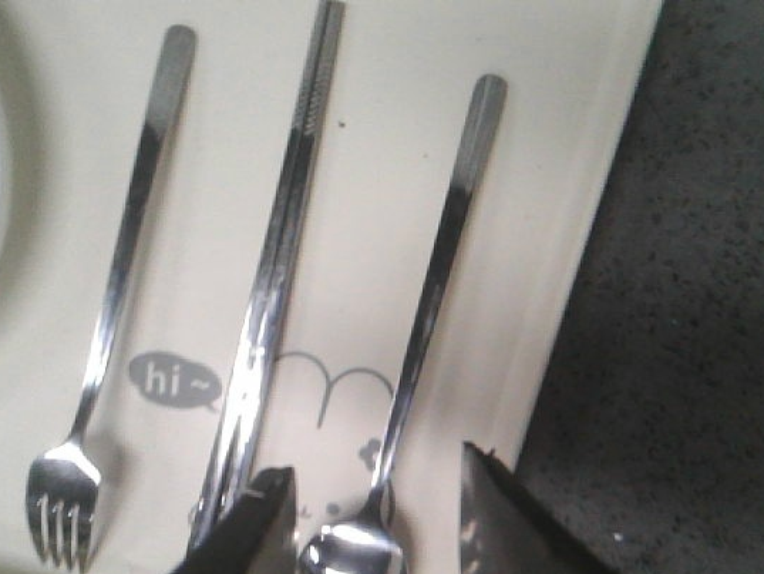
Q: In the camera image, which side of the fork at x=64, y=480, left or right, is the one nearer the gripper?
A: Right.
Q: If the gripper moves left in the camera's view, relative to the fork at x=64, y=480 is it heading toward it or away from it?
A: Toward it.
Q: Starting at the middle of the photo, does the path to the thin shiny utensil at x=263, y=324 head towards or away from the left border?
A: Towards.
